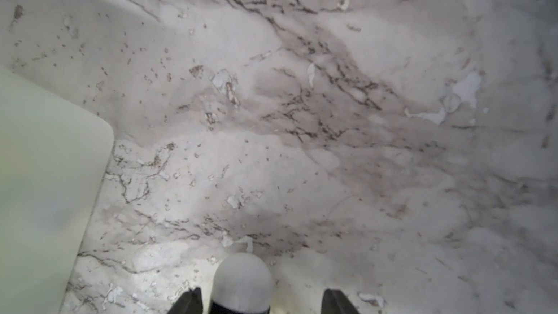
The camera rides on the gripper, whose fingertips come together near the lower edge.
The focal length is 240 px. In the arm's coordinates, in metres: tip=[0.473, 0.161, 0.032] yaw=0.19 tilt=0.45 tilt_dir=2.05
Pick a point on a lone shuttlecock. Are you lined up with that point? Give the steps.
Lone shuttlecock: pixel (240, 291)
Spot straight below the gripper: (256, 307)
Error right in the picture ≈ -0.006 m
Error up in the picture ≈ 0.007 m
Picture right, in the arm's axes = (cos(yaw), sin(yaw)) = (cos(0.19), sin(0.19)) = (0.982, 0.189)
Picture up, in the arm's axes = (-sin(yaw), cos(yaw)) = (-0.189, 0.982)
Move = error right × picture right + error up × picture up = -0.006 × (0.982, 0.189) + 0.007 × (-0.189, 0.982) = (-0.007, 0.006) m
Target = tip + move = (0.473, 0.161) + (-0.007, 0.006) = (0.466, 0.167) m
Distance to move = √((-0.007)² + 0.006²) = 0.009 m
Lined up (within 0.02 m)? 0.009 < 0.02, so yes
